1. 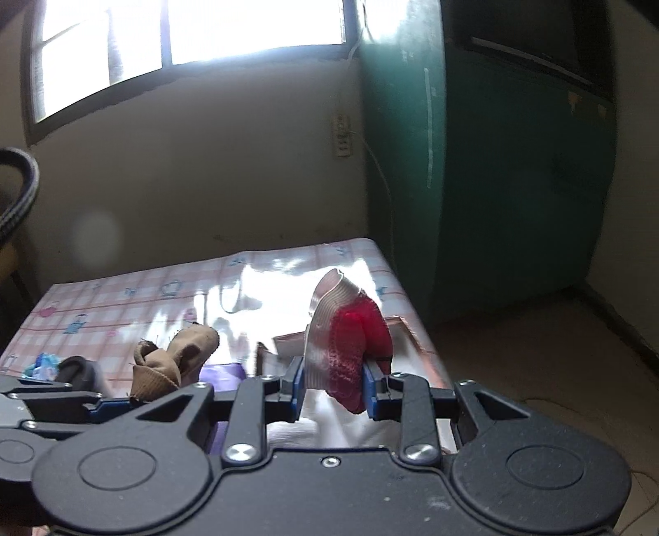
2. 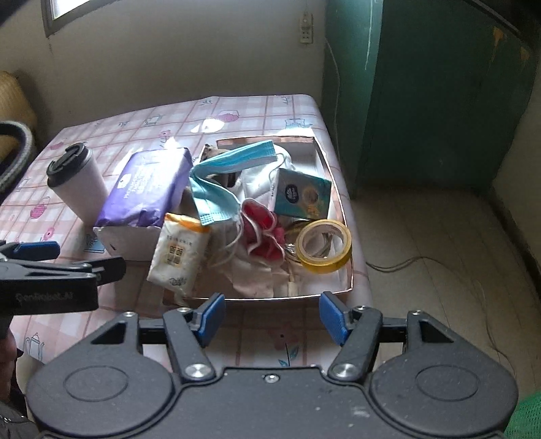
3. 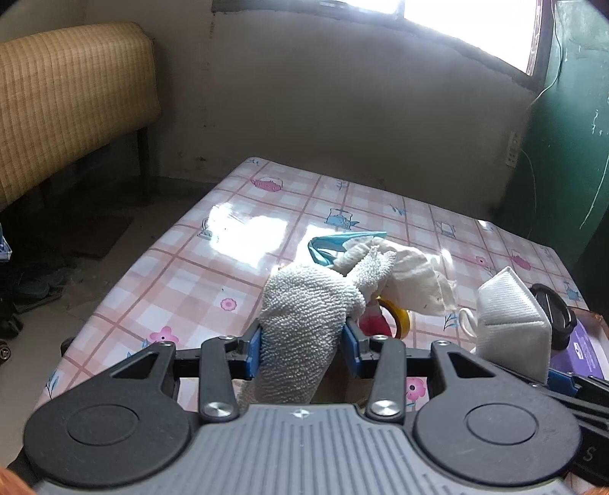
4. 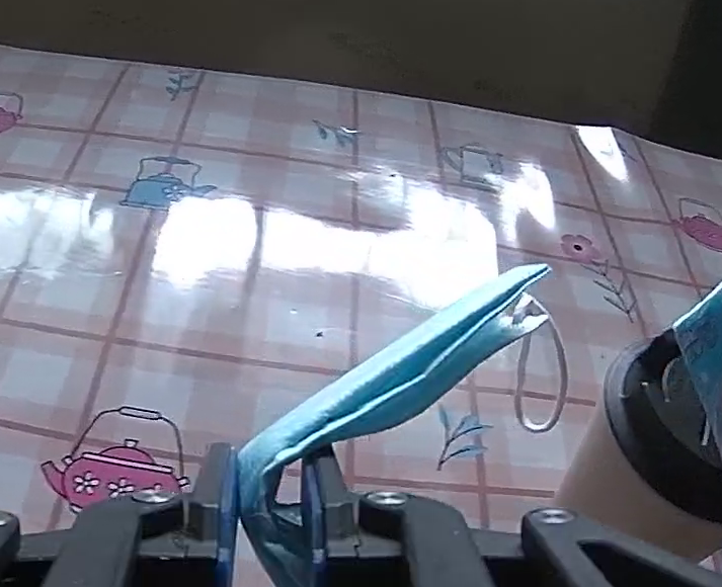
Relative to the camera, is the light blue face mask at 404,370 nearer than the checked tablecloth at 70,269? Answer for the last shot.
Yes
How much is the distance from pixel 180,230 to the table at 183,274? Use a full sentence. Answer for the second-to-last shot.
The actual distance between pixel 180,230 and the table at 183,274 is close to 9.6 centimetres.
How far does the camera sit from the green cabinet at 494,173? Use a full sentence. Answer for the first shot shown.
The camera sees the green cabinet at 494,173 at a depth of 63.6 centimetres.
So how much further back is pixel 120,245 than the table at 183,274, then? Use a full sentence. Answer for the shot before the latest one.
Taking the table at 183,274 as the reference, pixel 120,245 is farther away by 61.7 centimetres.
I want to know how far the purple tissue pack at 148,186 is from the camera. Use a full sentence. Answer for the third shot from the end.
The camera is separated from the purple tissue pack at 148,186 by 27.7 centimetres.
